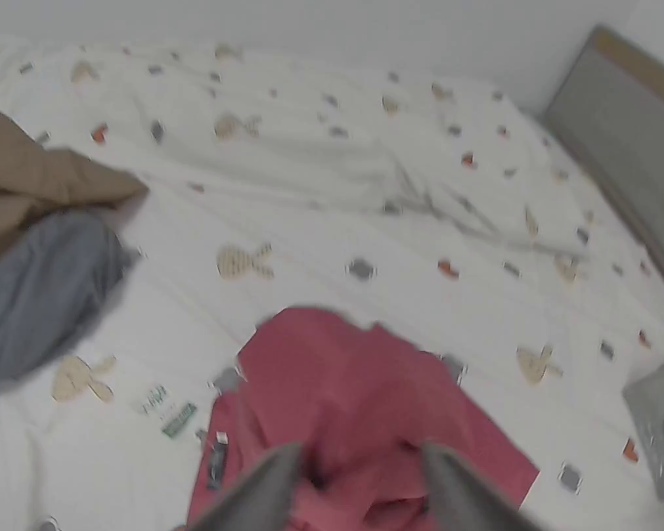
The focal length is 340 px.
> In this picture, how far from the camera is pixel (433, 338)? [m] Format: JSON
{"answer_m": 0.451}
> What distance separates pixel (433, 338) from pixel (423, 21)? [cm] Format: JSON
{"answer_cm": 87.4}
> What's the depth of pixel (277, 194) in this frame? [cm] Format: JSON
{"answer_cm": 57.2}
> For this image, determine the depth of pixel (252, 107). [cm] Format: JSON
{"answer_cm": 59.8}
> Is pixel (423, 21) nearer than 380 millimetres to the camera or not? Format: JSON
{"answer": false}
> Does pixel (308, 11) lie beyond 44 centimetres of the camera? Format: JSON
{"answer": true}
